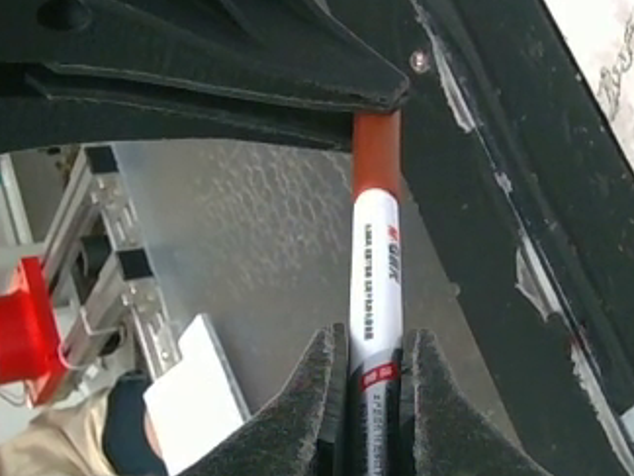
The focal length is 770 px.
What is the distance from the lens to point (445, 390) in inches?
4.12

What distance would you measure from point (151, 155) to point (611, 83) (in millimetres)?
494

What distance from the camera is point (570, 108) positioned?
0.321 meters

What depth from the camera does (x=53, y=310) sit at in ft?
3.214

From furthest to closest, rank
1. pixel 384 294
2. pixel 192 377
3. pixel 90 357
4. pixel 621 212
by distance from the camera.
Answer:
1. pixel 90 357
2. pixel 192 377
3. pixel 621 212
4. pixel 384 294

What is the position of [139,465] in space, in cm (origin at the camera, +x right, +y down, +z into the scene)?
(-19.8, 25.8, 90.0)

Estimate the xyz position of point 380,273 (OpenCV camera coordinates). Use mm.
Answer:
(13, 7, 151)

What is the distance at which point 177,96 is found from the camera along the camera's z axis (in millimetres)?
175

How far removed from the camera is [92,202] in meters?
0.825

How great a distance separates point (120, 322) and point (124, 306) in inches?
2.46

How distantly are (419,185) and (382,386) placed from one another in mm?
287

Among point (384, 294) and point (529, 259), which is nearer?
point (384, 294)

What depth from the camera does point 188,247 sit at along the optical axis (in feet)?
2.210

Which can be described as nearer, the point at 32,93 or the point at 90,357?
the point at 32,93

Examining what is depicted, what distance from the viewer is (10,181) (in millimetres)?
2059

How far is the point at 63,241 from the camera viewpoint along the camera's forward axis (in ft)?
2.982

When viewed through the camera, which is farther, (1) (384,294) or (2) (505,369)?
(2) (505,369)

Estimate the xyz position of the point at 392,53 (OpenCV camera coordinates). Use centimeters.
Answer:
(4.1, -9.8, 40.8)

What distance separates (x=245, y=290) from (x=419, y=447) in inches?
20.25

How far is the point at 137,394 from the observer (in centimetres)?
95.0

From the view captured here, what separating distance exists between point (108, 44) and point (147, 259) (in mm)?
612

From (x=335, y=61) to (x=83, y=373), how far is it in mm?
866

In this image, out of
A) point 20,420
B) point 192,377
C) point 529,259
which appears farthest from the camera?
point 20,420
